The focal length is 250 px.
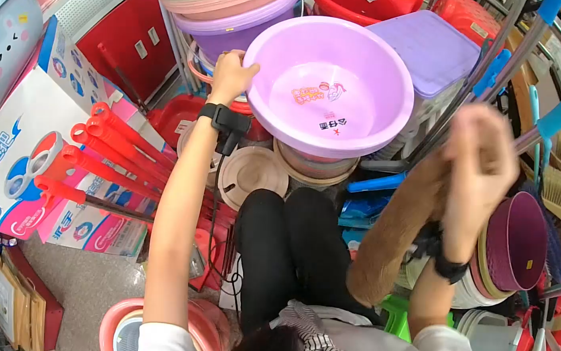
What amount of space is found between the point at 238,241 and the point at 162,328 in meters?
0.373

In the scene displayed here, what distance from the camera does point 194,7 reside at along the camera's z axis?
0.389 metres

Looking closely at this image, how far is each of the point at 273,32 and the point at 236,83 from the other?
191 millimetres

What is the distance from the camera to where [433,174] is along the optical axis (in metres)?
0.198

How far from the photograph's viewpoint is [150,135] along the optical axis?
61.7cm

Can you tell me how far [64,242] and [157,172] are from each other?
1.378 ft

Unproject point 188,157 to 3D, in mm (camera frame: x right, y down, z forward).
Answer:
(-120, -24, 303)

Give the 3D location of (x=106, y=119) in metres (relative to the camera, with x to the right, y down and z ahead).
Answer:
(-0.255, -0.083, 0.288)

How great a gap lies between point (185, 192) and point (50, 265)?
132.9cm

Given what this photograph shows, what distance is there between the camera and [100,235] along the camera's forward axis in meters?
0.609

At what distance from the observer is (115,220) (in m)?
0.651

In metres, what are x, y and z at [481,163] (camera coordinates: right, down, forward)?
(0.161, -0.009, 0.145)

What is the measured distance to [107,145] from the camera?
312mm

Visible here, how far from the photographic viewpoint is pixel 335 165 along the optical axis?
0.662 m

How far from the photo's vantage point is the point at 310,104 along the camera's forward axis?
0.516 metres

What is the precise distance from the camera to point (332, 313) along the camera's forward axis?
1.494 feet
